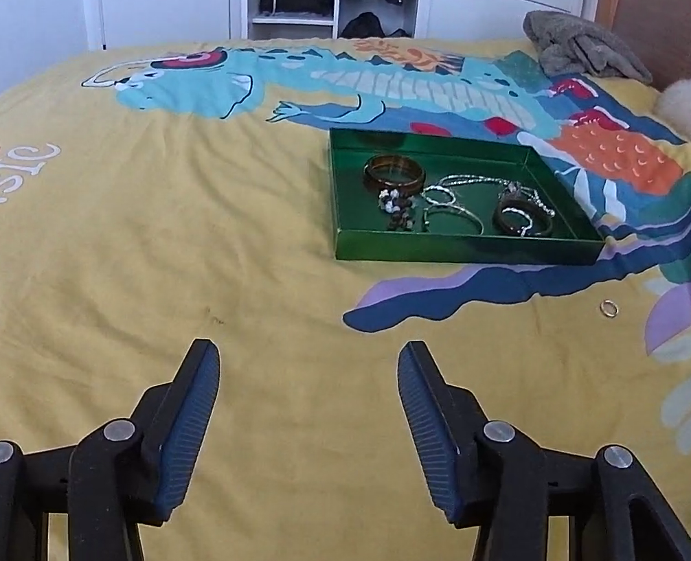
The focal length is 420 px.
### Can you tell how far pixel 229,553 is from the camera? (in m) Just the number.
0.203

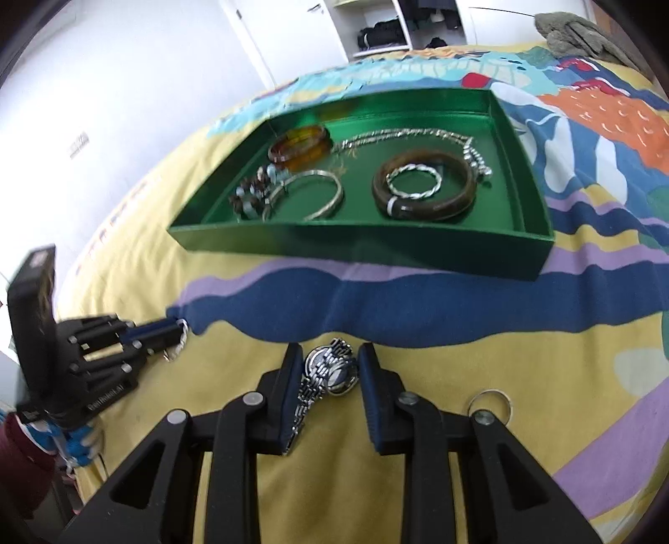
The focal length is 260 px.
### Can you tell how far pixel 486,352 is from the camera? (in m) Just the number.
0.097

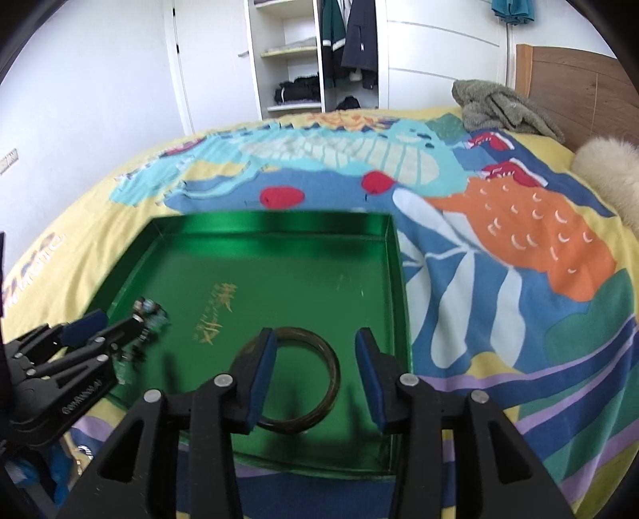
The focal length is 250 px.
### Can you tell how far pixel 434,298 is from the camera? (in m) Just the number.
0.186

